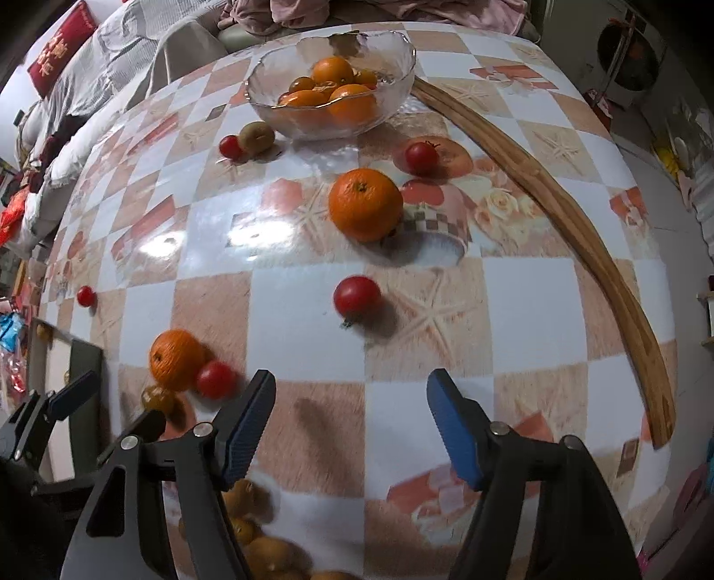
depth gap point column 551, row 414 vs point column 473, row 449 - 42 millimeters
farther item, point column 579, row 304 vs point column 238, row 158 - point column 238, row 158
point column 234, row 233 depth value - 164 millimeters
